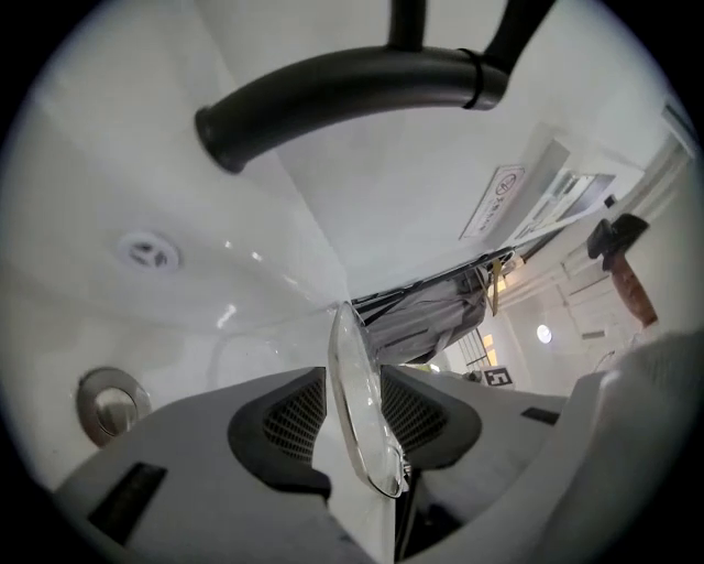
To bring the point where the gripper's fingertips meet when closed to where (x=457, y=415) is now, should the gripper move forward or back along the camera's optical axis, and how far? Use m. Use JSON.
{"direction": "back", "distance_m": 0.067}

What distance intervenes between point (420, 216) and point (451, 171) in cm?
10.2

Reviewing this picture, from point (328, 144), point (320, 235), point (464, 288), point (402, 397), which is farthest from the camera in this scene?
point (464, 288)

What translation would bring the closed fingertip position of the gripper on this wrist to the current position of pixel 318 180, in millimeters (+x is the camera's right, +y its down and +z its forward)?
(-49, -181, 80)

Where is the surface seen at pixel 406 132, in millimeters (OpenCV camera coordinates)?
(69, -184, 161)

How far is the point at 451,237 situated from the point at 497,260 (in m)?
0.504

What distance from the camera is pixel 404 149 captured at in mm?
179

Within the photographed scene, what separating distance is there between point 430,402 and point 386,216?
0.277 metres

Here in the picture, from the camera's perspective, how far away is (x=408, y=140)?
0.170 meters

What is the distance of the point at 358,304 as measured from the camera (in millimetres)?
565

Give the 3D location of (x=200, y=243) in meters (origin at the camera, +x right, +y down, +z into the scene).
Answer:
(-0.089, -0.022, 0.078)

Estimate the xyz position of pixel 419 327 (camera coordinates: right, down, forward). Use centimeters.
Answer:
(28.0, 18.9, 64.0)

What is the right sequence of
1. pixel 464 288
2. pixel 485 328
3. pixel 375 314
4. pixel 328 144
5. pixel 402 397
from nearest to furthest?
pixel 402 397, pixel 328 144, pixel 375 314, pixel 464 288, pixel 485 328

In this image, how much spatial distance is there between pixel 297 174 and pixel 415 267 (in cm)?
43.6

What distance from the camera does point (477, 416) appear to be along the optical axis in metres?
0.039

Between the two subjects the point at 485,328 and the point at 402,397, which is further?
the point at 485,328

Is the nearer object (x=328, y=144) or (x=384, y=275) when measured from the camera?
(x=328, y=144)

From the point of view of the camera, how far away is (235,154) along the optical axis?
0.071m

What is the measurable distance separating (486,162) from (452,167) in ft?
0.290

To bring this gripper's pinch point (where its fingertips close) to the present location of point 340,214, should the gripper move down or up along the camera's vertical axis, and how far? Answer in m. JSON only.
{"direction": "up", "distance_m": 0.156}

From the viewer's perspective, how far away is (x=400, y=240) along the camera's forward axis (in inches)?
14.11

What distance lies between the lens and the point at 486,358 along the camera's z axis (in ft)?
11.759

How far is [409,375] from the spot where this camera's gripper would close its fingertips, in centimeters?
3.8

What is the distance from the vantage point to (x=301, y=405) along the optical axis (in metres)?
0.070

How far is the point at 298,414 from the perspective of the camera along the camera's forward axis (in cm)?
6.7

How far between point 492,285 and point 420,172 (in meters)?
0.784
